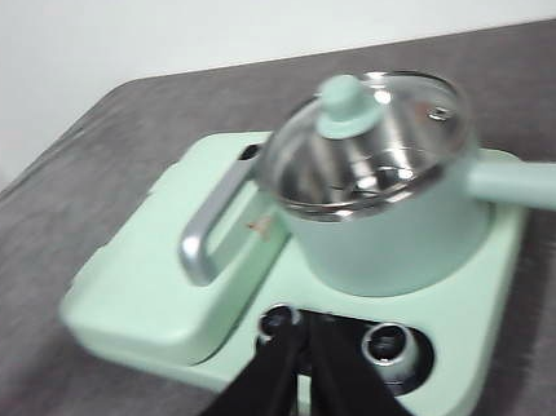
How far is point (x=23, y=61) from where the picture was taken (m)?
1.205

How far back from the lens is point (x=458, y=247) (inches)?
15.7

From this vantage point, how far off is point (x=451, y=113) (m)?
0.388

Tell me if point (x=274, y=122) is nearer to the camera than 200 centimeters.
yes

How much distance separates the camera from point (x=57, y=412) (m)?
0.537

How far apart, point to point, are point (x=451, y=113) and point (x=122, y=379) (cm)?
36.9

